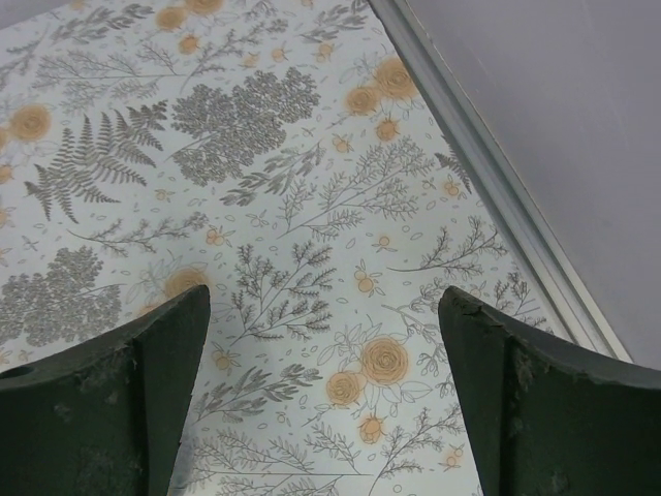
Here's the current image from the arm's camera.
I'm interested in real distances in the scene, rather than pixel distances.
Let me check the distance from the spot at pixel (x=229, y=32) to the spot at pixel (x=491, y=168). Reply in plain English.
Roughly 0.294 metres.
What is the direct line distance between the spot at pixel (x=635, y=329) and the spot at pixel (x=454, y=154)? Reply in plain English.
That's roughly 0.212 metres.
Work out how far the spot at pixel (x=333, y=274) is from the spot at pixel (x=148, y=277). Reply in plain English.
It's about 0.166 metres.
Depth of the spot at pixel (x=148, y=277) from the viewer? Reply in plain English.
0.362 metres or so.
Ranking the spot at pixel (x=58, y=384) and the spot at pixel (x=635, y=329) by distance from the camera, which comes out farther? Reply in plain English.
The more distant is the spot at pixel (x=635, y=329).
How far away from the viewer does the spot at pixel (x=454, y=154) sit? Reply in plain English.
Depth: 0.375 metres.
